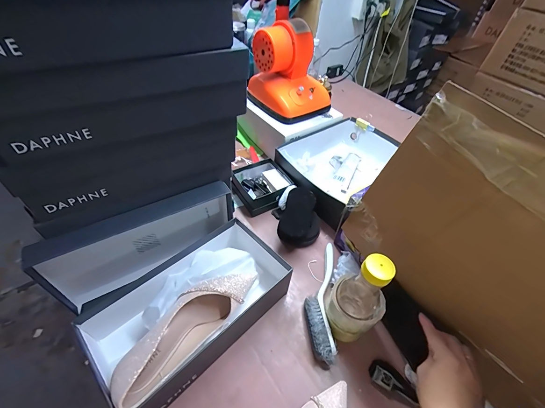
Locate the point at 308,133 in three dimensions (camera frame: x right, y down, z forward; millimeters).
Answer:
(102, -198, 738)

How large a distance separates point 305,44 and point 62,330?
1.37 meters

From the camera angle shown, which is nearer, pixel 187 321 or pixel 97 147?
pixel 97 147

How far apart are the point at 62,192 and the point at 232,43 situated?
288 millimetres

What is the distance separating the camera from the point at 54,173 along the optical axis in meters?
0.31

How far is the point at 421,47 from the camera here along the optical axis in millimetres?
1440

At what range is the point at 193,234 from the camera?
54.8 centimetres

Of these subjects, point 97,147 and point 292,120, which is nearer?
point 97,147

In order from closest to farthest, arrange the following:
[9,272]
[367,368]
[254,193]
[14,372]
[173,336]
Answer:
1. [173,336]
2. [367,368]
3. [254,193]
4. [14,372]
5. [9,272]

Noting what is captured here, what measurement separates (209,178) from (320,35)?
0.95 meters

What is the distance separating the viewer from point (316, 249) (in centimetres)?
58.5

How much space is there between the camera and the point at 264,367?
0.42 m

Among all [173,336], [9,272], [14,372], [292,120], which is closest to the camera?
[173,336]

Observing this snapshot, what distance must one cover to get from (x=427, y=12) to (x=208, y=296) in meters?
1.59

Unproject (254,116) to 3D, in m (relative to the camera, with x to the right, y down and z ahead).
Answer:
(-0.053, -0.259, 0.769)

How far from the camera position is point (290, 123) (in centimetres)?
73.5

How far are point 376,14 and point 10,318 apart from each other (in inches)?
76.46

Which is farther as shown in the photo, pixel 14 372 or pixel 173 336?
pixel 14 372

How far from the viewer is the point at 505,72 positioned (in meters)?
1.49

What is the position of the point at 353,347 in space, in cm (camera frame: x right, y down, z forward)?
(14.0, 24.9, 45.4)

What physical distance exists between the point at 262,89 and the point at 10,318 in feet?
4.19

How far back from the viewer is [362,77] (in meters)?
1.31

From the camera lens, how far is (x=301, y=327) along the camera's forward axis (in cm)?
47.0
